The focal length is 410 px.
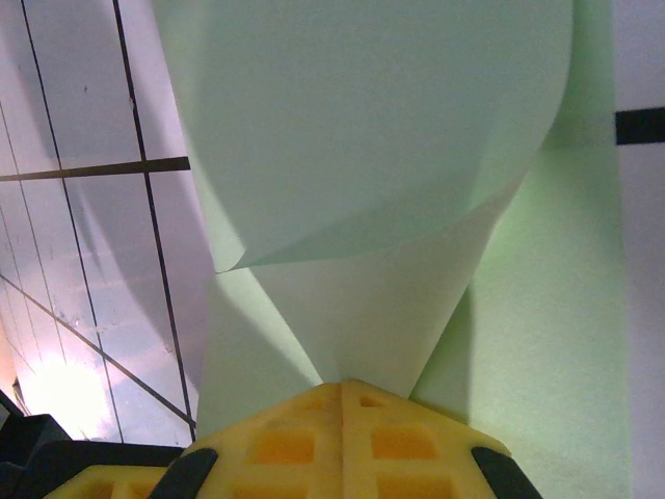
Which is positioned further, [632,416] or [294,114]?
[294,114]

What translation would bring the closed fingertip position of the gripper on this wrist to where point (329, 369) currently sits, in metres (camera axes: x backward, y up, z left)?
(-0.003, 0.007, 0.003)

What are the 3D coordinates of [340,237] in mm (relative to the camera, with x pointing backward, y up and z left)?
(-84, 3, -2)

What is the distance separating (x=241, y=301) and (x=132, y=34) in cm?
9.0

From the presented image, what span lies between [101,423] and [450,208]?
297 millimetres

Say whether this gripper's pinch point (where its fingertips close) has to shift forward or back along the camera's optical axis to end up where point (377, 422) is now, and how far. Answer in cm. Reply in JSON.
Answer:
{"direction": "back", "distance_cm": 2.2}

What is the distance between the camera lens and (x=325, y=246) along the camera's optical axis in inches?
3.45

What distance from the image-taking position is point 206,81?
10.3 cm

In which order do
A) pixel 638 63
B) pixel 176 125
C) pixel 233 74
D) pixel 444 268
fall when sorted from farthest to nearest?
pixel 176 125
pixel 233 74
pixel 444 268
pixel 638 63

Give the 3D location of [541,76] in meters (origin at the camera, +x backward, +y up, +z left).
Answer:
(-0.054, 0.024, -0.028)

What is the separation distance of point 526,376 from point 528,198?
1.12 inches

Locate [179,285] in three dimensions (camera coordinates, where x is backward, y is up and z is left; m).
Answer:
(-0.143, -0.011, 0.053)

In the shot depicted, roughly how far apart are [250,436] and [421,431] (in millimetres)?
29

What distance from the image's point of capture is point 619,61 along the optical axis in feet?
0.158

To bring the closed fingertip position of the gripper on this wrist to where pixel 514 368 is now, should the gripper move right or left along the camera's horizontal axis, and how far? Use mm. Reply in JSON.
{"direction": "right", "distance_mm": 27}

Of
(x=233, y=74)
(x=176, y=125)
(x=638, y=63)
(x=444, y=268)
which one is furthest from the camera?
(x=176, y=125)

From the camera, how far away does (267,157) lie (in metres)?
0.094

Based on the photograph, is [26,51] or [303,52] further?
[26,51]

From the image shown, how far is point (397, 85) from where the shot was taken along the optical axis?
0.223 feet

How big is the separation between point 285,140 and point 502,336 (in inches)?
2.29

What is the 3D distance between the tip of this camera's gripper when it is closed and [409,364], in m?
0.022

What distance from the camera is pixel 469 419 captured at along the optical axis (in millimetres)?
73

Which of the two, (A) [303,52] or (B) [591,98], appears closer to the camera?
(B) [591,98]

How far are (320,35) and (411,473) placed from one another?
0.075m

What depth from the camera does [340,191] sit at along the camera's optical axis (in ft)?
0.269

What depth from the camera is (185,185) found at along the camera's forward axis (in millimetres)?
124

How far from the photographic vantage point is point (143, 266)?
16.1 cm
